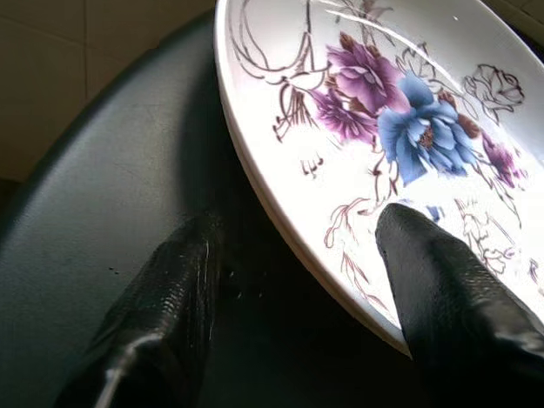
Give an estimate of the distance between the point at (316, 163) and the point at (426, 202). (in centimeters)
I get 6.0 cm.

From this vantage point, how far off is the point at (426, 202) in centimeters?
The point at (426, 202) sits about 16.2 cm away.

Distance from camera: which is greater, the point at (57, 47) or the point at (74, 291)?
The point at (57, 47), by depth.

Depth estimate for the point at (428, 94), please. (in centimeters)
19.2 cm from the camera.

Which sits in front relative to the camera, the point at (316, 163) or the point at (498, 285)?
The point at (498, 285) is closer to the camera.

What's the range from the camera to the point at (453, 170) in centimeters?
Somewhere near 17.9 cm.

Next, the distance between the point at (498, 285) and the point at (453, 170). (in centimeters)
13.0 cm

